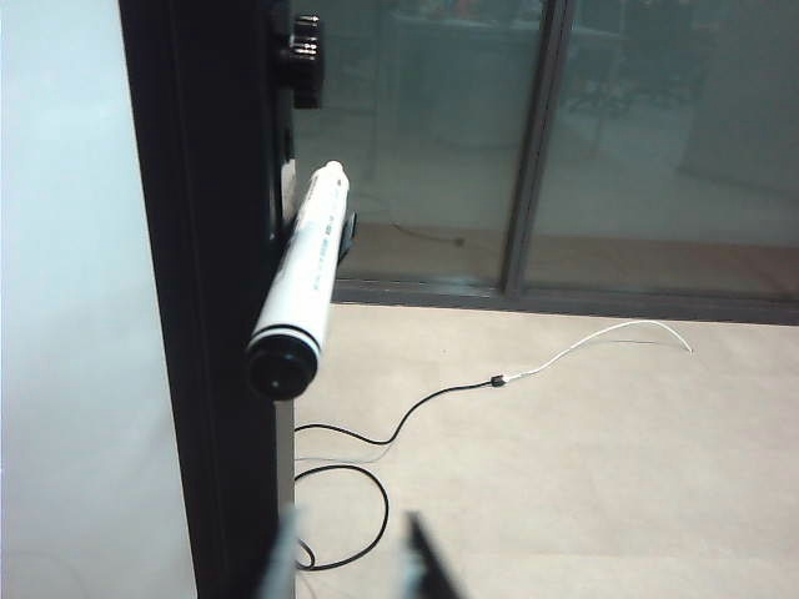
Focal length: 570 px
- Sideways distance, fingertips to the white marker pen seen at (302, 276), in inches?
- left by 0.7 inches
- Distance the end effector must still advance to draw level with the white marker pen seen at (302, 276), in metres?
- 0.059 metres
